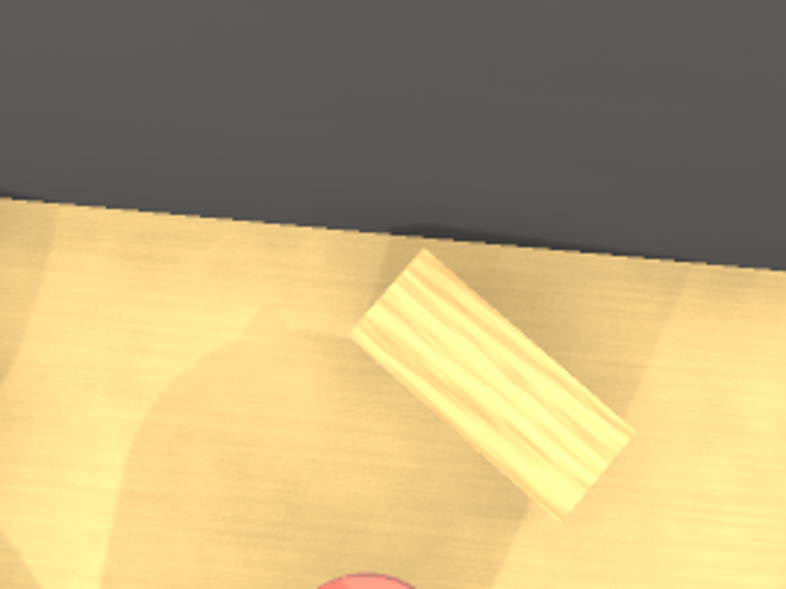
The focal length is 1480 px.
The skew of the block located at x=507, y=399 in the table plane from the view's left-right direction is 41 degrees.
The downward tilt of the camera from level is 85 degrees.
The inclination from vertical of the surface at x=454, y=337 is 90 degrees.
